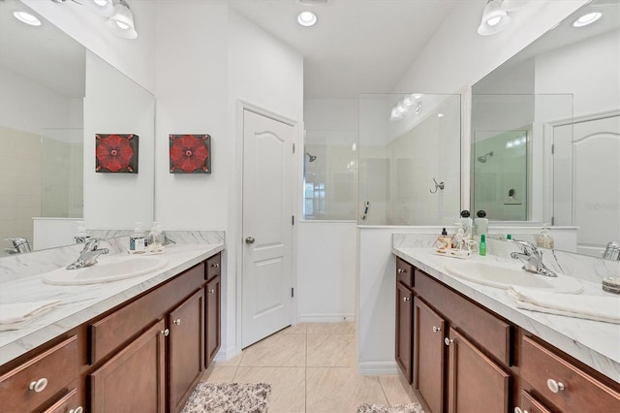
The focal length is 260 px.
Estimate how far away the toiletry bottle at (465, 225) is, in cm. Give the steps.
Opposite edges: (466, 209), (467, 237)
Physical span: about 19.0 cm
Apparent span = sqrt((467 - 466)^2 + (237 - 209)^2) = 28 px
Distance from the camera = focal length * physical span / apparent span = 260 * 19.0 / 28 = 176.4 cm
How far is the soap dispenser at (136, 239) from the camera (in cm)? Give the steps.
Opposite edges: (137, 222), (137, 253)
Physical span: about 19.6 cm
Apparent span = 253 - 222 = 31 px
Distance from the camera = focal length * physical span / apparent span = 260 * 19.6 / 31 = 164.4 cm
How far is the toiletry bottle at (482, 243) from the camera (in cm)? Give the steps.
Opposite edges: (483, 234), (482, 256)
Physical span: about 13.7 cm
Apparent span = sqrt((483 - 482)^2 + (256 - 234)^2) = 22 px
Distance from the camera = focal length * physical span / apparent span = 260 * 13.7 / 22 = 161.9 cm
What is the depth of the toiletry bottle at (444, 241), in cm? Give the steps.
Opposite edges: (443, 227), (443, 252)
Physical span: about 16.4 cm
Apparent span = 252 - 227 = 25 px
Distance from the camera = focal length * physical span / apparent span = 260 * 16.4 / 25 = 170.6 cm
